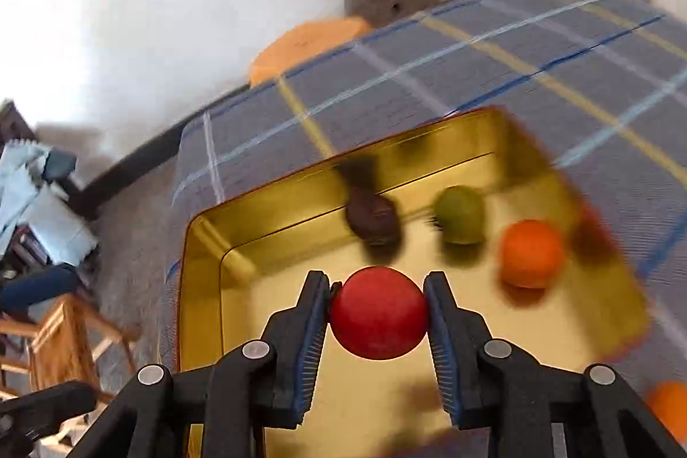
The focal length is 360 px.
which one is more distant the orange or the brown fruit at pixel <372, 217>
Reply in plain English.
The brown fruit is more distant.
which one is more distant the red fruit at pixel <378, 312> or the tin
Reply in plain English.
The tin is more distant.
Quick one: is the brown fruit at pixel <372, 217> under 0.024 meters wide? Answer yes or no.
no
Not the pixel distance, the real one: how far is the red fruit at pixel <378, 312> from the tin at pixel <204, 260>, in meters? No need to be exact. Reply in plain English.
They're about 0.18 meters apart.
